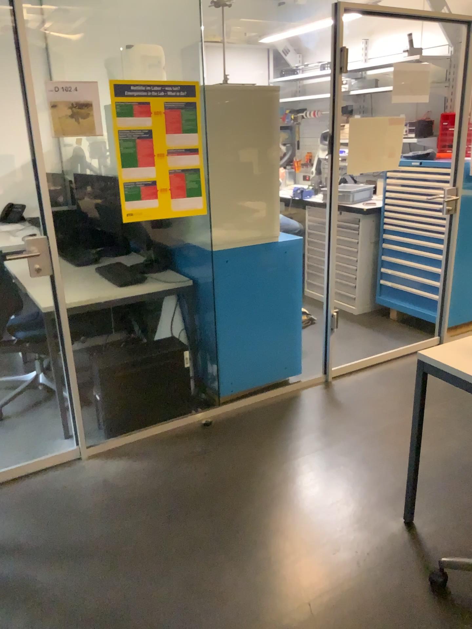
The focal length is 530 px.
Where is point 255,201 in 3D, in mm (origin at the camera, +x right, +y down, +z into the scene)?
(108, -556, 2756)

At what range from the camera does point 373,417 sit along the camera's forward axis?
2848 mm

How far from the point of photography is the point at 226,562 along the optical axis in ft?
6.29

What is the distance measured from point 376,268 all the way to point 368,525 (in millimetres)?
2626

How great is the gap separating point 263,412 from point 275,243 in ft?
3.11

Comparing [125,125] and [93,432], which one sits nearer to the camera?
[125,125]

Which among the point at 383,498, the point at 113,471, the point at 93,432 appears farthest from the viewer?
the point at 93,432

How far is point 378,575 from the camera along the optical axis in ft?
6.04

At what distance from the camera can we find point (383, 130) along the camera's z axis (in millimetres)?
3064

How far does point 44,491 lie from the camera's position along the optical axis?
2350mm

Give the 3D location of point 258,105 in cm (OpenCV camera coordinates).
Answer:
(12, -100, 261)

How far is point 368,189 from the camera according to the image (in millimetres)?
4242

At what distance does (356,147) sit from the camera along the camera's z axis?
3.00 metres

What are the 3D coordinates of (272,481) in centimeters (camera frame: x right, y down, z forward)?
(17, 78, 235)

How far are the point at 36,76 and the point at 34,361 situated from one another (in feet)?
6.58

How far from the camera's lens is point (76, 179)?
2266 mm

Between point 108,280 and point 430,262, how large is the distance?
7.52 ft

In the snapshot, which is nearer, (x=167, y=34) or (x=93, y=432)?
(x=167, y=34)

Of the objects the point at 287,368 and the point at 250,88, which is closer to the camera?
the point at 250,88

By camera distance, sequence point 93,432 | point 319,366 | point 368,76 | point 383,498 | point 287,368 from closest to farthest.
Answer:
point 383,498 → point 93,432 → point 287,368 → point 319,366 → point 368,76

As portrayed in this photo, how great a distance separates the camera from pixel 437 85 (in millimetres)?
4133

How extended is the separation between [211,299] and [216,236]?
0.35 metres

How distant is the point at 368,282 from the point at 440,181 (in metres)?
1.02
